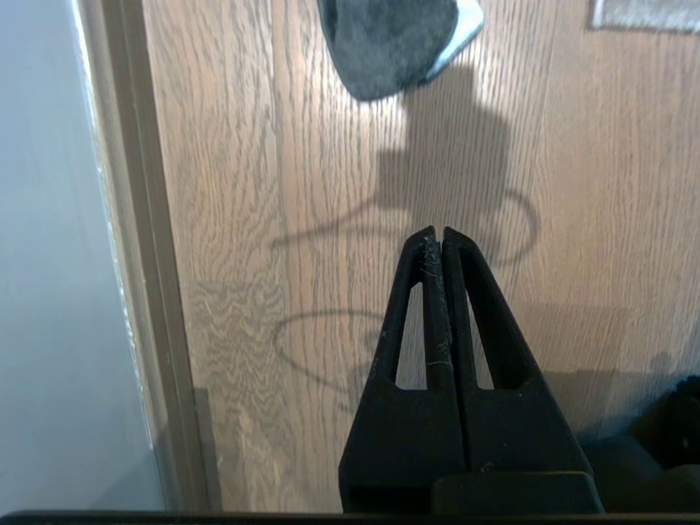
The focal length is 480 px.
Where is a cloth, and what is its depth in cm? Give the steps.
Pixel: (388, 43)
Opposite edges: (328, 51), (461, 51)
Apparent size = 461 - 328 = 133 px
Actual size ≈ 11.8 cm
Distance from the camera = focal length · actual size / apparent size = 480 · 11.8 / 133 = 42.6 cm
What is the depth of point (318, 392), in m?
0.580
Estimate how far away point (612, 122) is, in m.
0.453
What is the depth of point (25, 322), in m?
0.341
